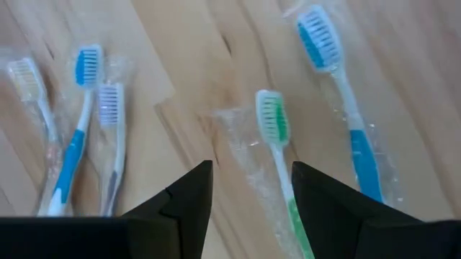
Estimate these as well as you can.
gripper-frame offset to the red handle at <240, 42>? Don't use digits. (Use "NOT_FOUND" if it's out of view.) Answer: NOT_FOUND
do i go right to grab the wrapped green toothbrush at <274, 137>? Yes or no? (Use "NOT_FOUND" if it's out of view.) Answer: Yes
